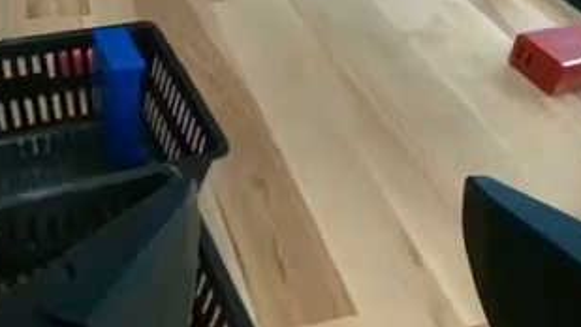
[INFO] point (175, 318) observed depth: 3.6 in
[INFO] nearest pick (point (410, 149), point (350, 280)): point (350, 280)
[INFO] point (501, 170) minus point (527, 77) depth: -3.0 in
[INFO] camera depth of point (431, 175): 13.4 in
